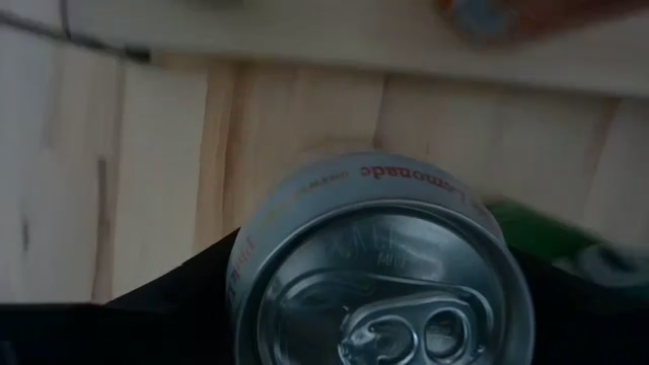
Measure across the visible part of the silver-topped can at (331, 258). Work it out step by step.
Physical span ≈ 6.1 cm
Opposite edges: (230, 258), (512, 258)
Span in pixels = 512 − 230 = 282 px
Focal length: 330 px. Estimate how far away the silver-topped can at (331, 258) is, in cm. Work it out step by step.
Distance from the camera = focal length × physical span / span in pixels = 330 × 6.1 / 282 = 7.1 cm
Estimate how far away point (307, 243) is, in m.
0.07
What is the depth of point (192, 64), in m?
0.17
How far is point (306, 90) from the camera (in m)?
0.18
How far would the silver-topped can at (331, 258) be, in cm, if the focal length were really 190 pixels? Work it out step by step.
Distance from the camera = focal length × physical span / span in pixels = 190 × 6.1 / 282 = 4.1 cm
